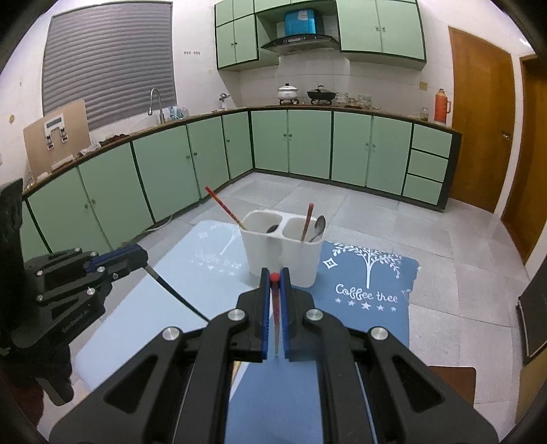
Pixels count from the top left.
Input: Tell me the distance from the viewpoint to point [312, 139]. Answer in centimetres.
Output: About 189.6 cm.
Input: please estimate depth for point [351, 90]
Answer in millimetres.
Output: About 1838 mm.
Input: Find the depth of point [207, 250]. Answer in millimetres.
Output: About 508 mm.
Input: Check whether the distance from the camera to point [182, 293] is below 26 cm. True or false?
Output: False.
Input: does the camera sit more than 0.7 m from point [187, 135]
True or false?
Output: True.
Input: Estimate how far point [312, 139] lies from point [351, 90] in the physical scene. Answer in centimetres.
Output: About 79.5 cm.
